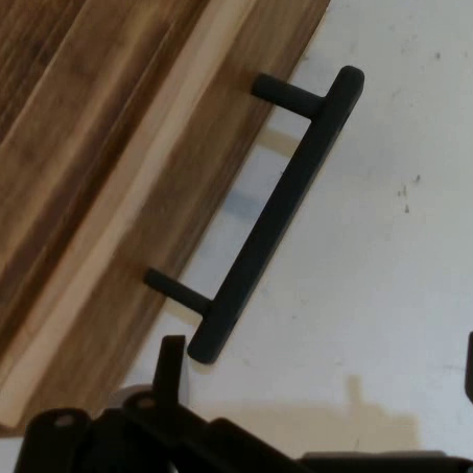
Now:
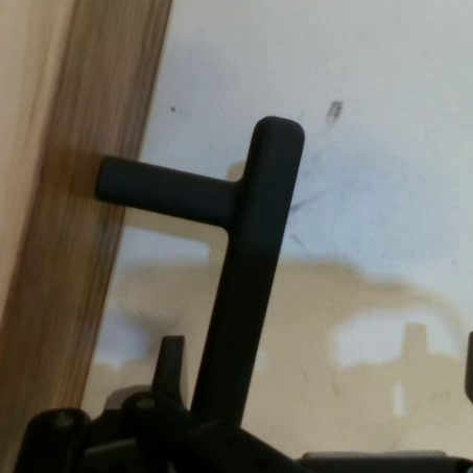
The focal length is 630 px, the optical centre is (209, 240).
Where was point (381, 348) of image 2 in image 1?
out of view
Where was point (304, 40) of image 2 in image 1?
out of view
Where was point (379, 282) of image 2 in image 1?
out of view
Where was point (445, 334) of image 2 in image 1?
out of view
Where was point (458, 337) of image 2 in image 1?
out of view
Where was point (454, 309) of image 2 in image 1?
out of view
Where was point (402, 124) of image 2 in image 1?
out of view
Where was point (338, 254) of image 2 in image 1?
out of view
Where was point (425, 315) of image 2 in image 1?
out of view
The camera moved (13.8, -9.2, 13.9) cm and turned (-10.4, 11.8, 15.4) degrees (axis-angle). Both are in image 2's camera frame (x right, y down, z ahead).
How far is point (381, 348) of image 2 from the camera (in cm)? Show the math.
Match in image 1: out of view, so can't triangulate
Depth by eye ≈ 24.1 cm
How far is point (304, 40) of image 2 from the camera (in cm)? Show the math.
Match in image 1: out of view, so can't triangulate
Depth by eye ≈ 24.8 cm
